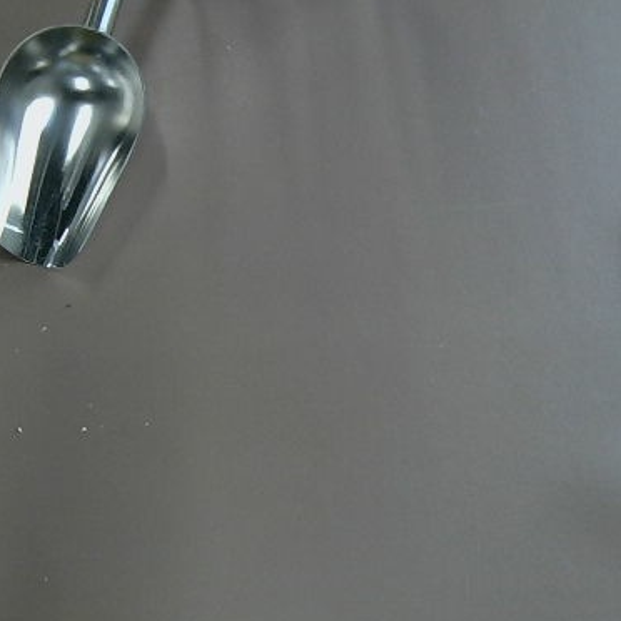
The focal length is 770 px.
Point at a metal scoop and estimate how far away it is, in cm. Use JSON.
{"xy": [67, 104], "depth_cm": 48.1}
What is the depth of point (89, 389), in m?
0.47
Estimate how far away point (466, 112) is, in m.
0.50
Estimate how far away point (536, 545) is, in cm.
43.8
